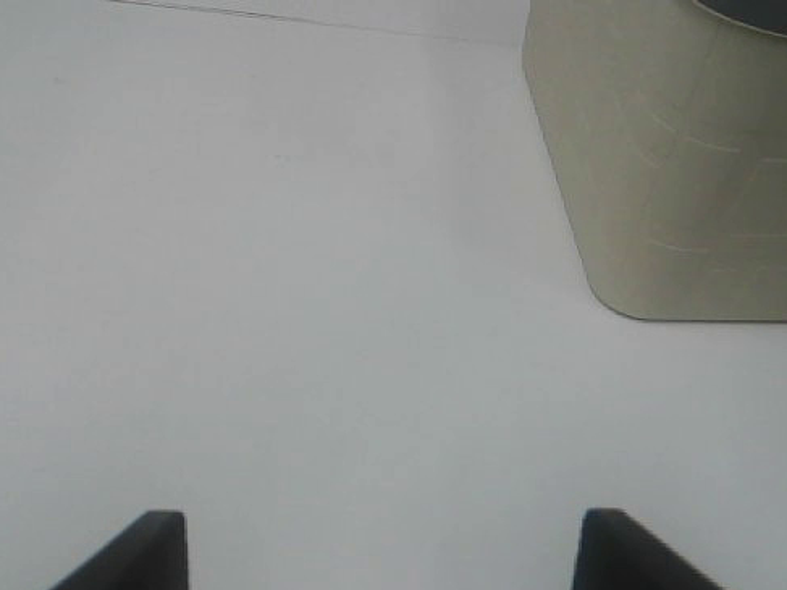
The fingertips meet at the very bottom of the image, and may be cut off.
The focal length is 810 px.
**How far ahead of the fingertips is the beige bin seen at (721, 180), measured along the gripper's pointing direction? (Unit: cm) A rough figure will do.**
28 cm

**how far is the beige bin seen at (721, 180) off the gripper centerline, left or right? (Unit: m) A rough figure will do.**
Right 0.16 m

